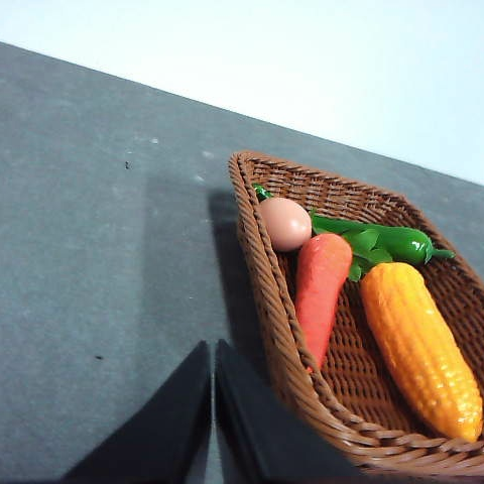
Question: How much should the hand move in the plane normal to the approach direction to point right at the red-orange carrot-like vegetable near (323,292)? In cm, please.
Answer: Right 7.3 cm, down 6.9 cm.

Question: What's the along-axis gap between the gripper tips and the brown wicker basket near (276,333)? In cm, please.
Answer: Approx. 9.5 cm.

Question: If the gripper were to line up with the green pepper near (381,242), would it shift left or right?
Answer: Right.

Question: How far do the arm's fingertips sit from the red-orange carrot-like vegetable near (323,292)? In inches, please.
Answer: Approx. 7.9 in.

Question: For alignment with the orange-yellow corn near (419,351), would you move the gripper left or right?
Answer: Right.

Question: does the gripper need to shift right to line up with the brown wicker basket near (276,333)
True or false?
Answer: True.

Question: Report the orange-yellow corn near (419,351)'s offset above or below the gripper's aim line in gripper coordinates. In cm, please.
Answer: Down 8.9 cm.

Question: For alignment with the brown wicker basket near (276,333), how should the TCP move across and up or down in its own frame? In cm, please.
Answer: Right 3.1 cm, down 5.3 cm.

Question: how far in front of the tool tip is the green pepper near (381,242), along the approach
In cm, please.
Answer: Approx. 26.2 cm.

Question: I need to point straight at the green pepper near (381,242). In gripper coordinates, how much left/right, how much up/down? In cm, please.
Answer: Right 14.2 cm, down 6.6 cm.

